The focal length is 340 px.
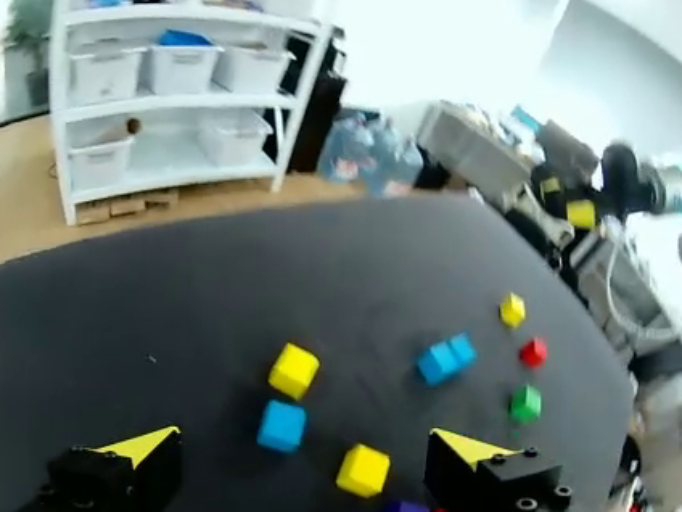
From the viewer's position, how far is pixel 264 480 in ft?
0.724

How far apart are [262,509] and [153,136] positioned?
1.973 meters

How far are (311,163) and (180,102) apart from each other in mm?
1036

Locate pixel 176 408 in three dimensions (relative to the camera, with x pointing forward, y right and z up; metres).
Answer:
(0.237, -0.137, -0.124)

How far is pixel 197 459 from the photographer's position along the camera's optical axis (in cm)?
21.3

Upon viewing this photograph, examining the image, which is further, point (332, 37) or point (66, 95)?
point (332, 37)

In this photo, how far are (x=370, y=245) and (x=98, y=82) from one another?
4.060ft

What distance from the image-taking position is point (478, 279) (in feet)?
1.851

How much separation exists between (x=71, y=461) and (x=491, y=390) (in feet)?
1.435

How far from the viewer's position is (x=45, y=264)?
27.6 centimetres

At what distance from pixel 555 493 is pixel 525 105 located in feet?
12.101

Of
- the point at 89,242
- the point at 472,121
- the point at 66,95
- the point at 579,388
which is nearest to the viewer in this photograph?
the point at 89,242

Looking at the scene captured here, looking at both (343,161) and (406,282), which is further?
(343,161)

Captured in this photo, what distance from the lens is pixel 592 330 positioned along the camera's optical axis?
638 millimetres

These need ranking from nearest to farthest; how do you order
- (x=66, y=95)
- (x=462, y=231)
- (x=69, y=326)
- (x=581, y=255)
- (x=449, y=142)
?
(x=69, y=326), (x=462, y=231), (x=66, y=95), (x=581, y=255), (x=449, y=142)

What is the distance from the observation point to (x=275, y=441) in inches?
8.98

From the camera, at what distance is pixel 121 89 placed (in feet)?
3.347

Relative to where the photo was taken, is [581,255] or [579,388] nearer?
[579,388]

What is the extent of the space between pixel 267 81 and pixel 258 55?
0.161 meters

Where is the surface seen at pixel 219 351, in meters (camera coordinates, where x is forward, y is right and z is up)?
(0.294, -0.114, -0.088)

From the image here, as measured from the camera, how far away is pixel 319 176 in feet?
7.294

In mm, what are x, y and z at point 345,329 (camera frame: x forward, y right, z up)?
(370, 5, -81)

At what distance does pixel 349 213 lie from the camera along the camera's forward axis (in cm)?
55.7
